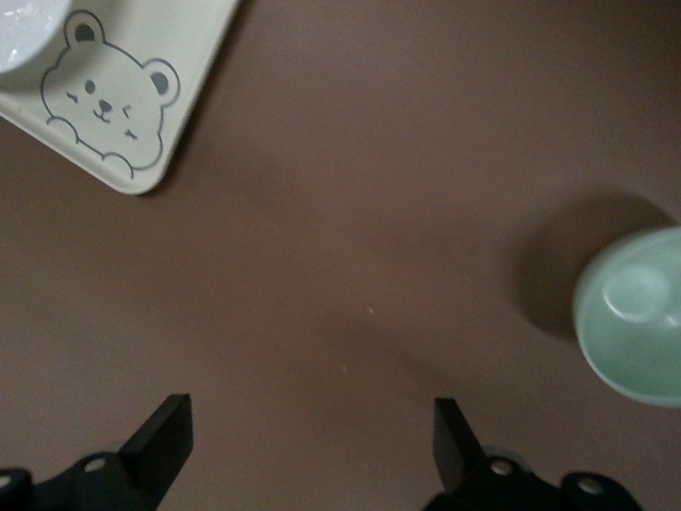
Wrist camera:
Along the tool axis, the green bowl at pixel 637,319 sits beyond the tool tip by 5 inches.
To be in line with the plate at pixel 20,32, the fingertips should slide 9 inches left.
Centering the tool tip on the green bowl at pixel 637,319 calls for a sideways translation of 9 inches right.
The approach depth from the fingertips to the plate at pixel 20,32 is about 7 inches.
